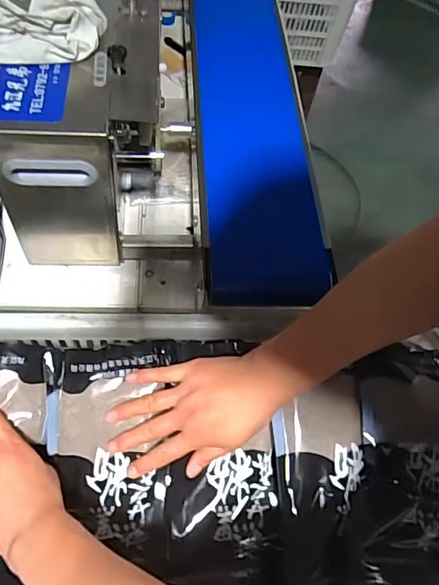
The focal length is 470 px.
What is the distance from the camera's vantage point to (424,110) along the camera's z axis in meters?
1.815

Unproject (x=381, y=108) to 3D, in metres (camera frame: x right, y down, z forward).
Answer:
(0.626, -0.715, 1.809)

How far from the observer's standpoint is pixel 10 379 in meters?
0.472

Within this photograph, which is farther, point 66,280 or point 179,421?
point 66,280

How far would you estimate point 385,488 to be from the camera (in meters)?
0.488

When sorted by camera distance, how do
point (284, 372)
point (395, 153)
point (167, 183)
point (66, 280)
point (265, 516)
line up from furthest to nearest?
point (395, 153)
point (167, 183)
point (66, 280)
point (265, 516)
point (284, 372)

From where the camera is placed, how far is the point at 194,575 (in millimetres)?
451

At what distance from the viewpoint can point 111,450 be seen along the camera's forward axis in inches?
18.26

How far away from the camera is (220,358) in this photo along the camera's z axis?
1.510 ft

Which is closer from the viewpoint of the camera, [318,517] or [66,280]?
[318,517]

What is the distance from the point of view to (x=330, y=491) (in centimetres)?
46.4

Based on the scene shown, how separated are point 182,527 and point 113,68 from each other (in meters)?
0.478

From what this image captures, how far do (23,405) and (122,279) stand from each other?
254mm

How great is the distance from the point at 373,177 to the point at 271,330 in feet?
4.469

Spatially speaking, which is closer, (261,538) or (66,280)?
(261,538)

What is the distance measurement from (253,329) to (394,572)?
26.8 centimetres

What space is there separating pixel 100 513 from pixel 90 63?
475 mm

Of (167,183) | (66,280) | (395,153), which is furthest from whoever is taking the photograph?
(395,153)

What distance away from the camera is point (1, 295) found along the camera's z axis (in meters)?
0.637

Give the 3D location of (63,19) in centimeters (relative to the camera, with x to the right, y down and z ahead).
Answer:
(-16.8, -29.4, 47.2)

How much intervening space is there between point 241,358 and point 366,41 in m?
2.326

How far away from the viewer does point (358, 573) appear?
463mm

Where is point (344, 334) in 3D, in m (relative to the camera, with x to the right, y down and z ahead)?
(0.108, 0.035, 0.418)
